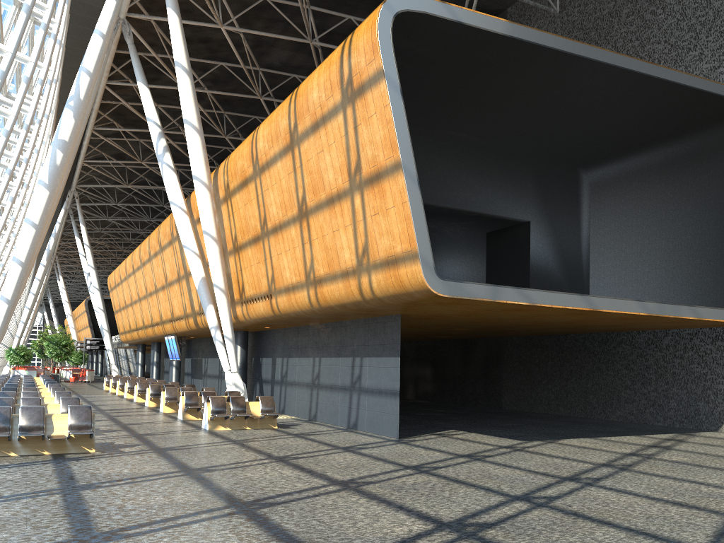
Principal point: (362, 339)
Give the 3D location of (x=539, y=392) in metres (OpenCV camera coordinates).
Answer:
(7.26, 2.17, 25.54)

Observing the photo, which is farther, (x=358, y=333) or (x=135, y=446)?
(x=358, y=333)

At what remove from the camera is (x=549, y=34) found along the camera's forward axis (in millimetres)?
12822

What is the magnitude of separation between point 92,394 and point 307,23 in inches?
803

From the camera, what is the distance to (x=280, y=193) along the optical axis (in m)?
15.7

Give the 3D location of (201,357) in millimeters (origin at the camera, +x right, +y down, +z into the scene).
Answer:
(-8263, 940, 32161)

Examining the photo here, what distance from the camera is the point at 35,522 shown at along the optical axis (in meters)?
6.64

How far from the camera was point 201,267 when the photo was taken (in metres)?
22.3

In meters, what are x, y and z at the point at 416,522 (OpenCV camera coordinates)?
(0.61, 2.06, 6.99)

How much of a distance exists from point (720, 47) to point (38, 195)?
68.4ft

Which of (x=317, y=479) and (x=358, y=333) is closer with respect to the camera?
(x=317, y=479)

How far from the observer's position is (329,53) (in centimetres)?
3226

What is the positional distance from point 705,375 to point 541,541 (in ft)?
51.6

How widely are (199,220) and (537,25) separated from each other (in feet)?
54.5

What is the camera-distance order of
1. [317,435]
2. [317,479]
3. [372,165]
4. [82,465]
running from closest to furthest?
[317,479], [82,465], [372,165], [317,435]

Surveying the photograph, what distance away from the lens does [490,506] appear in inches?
311

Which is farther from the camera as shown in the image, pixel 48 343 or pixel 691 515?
pixel 48 343

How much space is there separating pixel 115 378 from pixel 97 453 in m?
24.8

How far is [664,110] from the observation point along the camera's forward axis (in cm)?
1648

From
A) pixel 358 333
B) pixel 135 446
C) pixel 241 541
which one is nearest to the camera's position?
pixel 241 541

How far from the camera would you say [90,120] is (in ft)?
109

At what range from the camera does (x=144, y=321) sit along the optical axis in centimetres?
3619

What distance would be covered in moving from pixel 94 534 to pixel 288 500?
8.17ft
